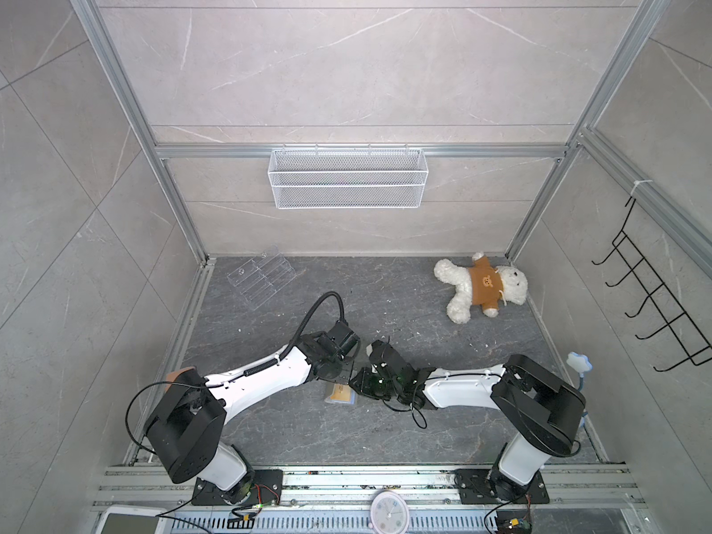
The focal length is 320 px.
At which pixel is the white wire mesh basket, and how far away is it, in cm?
(294, 184), 89.8 cm
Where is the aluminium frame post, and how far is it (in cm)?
(150, 143), 90.1 cm
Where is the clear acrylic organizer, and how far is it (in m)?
(258, 281), 1.102 m
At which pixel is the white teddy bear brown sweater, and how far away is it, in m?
(483, 285), 1.043 m
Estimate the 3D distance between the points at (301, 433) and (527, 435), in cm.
53.4
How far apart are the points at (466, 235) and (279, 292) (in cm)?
71.6
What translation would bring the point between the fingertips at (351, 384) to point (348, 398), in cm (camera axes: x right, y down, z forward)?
-1.0, 3.2, -2.1
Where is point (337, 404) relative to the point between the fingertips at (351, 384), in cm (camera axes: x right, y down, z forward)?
-3.9, 4.9, -1.7
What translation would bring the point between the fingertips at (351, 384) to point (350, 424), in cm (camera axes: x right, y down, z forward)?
-0.4, 9.1, -4.8
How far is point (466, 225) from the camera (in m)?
1.178
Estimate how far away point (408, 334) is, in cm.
101.6
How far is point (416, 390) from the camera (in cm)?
65.8
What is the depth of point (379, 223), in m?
1.158
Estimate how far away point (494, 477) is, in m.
0.673
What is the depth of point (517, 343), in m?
1.000
